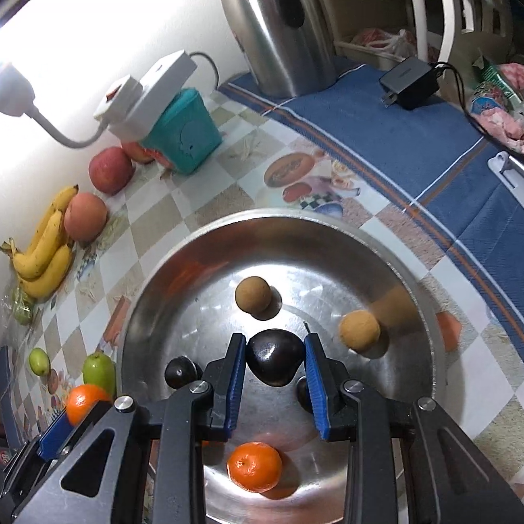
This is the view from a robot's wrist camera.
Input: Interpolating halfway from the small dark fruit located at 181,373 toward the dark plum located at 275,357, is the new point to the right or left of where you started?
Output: Right
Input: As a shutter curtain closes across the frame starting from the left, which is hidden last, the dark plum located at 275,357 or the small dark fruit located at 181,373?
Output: The dark plum
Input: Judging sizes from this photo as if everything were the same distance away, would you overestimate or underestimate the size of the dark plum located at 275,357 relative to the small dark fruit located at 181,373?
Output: Overestimate
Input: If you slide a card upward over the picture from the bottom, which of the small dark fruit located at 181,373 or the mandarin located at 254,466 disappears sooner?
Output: The mandarin
